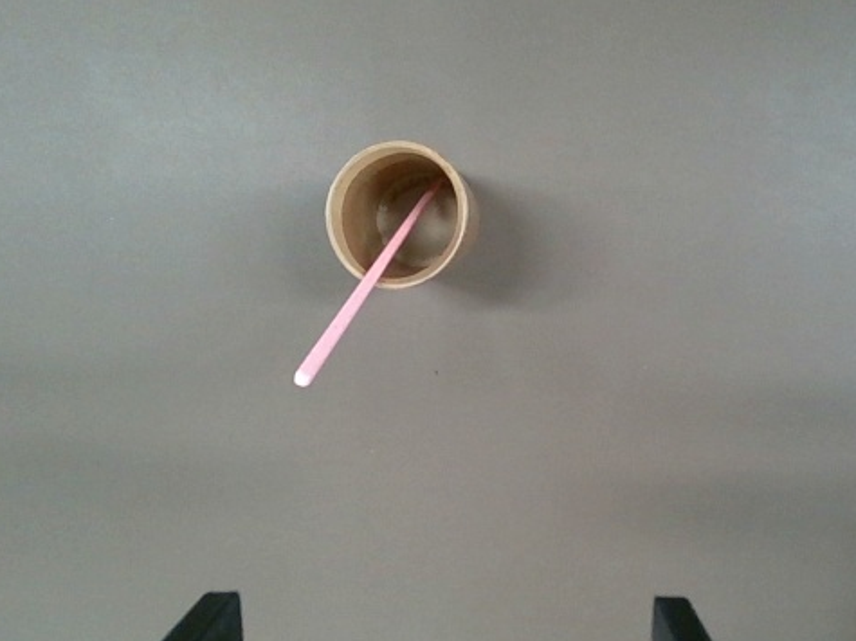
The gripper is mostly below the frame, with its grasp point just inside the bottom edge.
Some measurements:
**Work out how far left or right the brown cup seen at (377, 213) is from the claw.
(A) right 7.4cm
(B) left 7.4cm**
B

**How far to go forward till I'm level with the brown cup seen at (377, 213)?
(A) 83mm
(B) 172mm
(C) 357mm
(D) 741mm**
C

